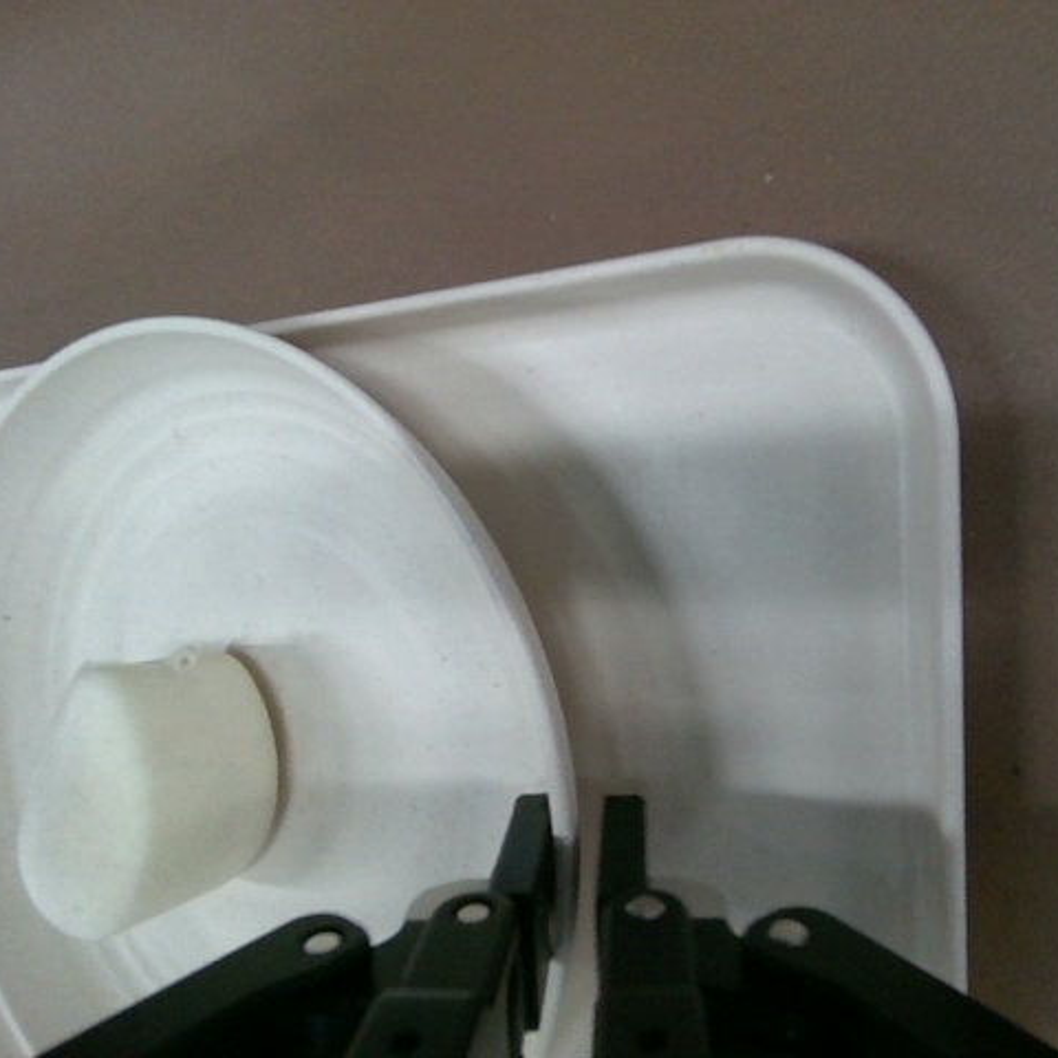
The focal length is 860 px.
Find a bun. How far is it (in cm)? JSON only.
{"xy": [155, 794], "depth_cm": 16.9}
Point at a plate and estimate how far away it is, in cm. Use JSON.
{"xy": [256, 505], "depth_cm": 19.4}
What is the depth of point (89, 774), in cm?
17.1
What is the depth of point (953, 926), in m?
0.136
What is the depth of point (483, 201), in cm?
17.4
